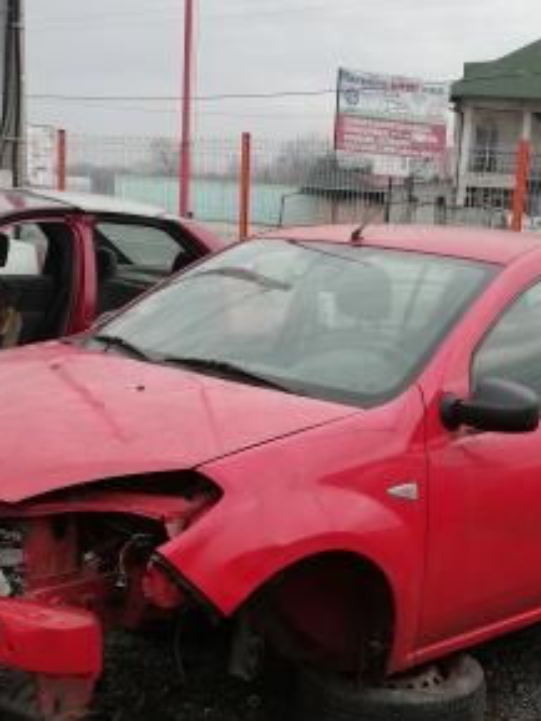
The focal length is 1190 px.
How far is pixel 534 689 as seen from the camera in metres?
4.70

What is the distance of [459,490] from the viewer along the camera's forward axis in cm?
371

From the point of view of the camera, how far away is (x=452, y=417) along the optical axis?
366 cm

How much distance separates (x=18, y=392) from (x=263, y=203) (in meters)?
9.21

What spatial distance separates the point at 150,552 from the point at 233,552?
30cm

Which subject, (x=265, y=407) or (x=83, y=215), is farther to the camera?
(x=83, y=215)

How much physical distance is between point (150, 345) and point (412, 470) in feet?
3.85

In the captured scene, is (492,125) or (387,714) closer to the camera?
(387,714)

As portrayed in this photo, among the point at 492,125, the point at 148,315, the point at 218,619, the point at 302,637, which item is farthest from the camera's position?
the point at 492,125

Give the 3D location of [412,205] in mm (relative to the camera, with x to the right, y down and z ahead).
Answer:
(1409, -1513, 11977)

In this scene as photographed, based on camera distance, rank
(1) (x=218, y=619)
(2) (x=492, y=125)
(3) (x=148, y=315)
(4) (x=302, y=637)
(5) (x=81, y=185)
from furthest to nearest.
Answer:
(2) (x=492, y=125) > (5) (x=81, y=185) > (3) (x=148, y=315) > (4) (x=302, y=637) > (1) (x=218, y=619)

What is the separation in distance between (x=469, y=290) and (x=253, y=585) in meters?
1.50

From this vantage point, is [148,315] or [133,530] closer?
[133,530]

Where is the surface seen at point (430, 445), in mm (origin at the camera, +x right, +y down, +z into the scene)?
(489, 259, 3639)

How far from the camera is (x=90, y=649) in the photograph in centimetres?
294

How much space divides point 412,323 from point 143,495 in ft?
4.18

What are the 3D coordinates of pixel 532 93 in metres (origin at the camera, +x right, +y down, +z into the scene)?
(9.95, -10.05, 46.18)

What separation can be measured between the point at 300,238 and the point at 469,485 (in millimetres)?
1463

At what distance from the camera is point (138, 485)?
3.16m

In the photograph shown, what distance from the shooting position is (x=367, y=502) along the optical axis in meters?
3.42

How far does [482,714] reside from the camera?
369 centimetres

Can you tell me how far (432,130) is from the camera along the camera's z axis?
26.2 metres

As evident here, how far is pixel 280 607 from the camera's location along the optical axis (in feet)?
11.6
